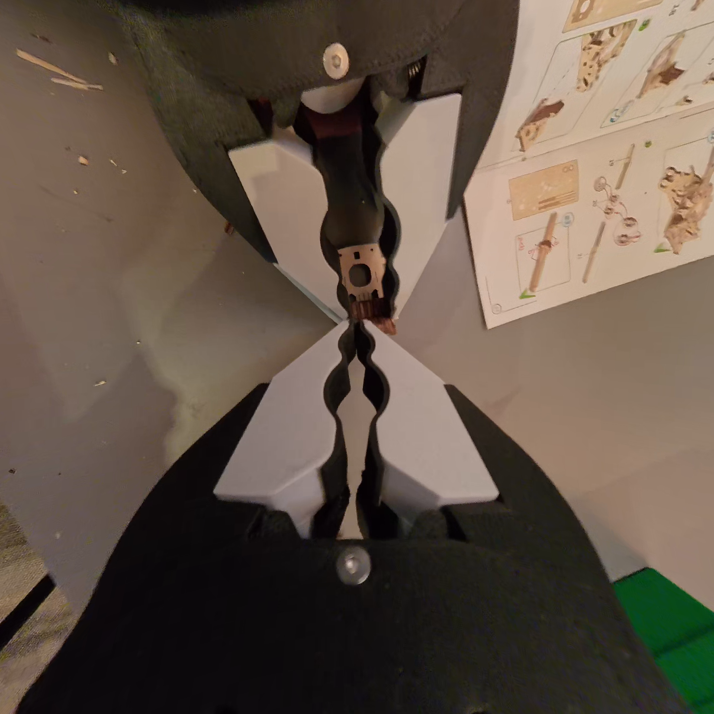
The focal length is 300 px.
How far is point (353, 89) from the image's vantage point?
0.123m

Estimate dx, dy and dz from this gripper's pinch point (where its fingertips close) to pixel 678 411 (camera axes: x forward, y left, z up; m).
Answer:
(0.075, -0.243, -0.056)

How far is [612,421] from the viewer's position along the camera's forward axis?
8.73 inches

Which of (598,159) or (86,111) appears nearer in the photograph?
(86,111)

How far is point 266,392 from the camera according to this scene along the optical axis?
0.091m

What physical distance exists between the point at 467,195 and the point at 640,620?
1.114 ft

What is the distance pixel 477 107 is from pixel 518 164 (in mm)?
103

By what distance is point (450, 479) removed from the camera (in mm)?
67

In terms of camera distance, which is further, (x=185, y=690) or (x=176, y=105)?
(x=176, y=105)

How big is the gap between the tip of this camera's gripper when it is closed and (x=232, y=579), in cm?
11.8

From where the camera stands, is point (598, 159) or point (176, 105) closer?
point (176, 105)

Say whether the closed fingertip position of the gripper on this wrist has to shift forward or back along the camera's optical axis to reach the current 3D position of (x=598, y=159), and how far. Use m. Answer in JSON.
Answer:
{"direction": "forward", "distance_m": 0.019}

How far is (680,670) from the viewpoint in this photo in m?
0.199

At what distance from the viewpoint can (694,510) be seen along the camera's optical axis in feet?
0.835

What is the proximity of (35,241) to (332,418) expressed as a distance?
0.182 metres

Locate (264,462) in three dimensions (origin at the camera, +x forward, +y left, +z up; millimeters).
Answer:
(71, 22, -25)

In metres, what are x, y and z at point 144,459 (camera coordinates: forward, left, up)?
(0.182, 0.129, -0.063)

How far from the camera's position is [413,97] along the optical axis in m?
0.086

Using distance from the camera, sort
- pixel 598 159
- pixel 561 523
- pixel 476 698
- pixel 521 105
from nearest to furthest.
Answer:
1. pixel 476 698
2. pixel 561 523
3. pixel 521 105
4. pixel 598 159

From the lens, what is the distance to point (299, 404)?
0.087 meters

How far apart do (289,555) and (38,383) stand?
20.0 cm

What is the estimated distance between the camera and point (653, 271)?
0.646ft

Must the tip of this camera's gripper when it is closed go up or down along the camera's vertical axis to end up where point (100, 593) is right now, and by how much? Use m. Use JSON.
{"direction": "down", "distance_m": 0.054}

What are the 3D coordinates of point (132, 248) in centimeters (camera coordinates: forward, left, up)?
(15.5, 11.6, 5.6)

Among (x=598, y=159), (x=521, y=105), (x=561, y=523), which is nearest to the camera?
(x=561, y=523)

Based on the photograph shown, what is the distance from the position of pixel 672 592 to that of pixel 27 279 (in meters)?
0.485

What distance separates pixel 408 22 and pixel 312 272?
0.076 metres
